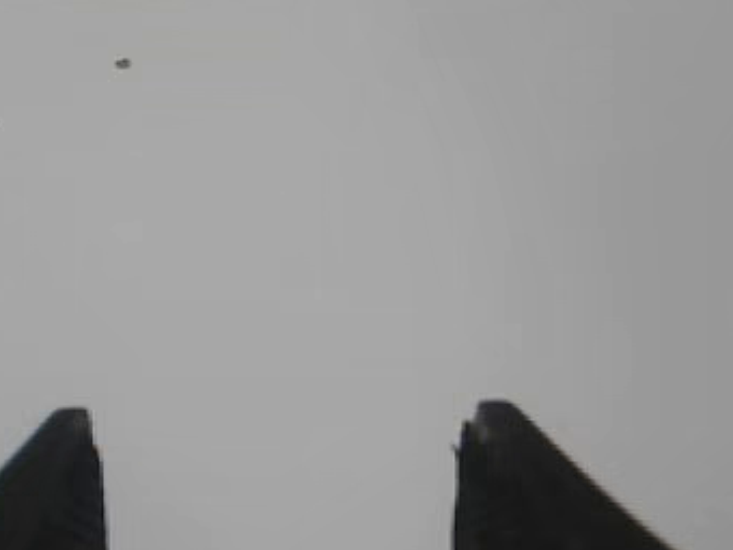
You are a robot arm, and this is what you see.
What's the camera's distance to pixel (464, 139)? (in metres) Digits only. 0.429
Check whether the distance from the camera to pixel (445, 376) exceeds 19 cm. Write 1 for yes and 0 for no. 1
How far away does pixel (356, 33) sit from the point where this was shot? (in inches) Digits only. 18.2
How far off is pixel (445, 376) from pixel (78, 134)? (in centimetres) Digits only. 18.3
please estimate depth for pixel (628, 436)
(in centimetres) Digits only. 35.9
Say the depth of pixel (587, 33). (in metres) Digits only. 0.462
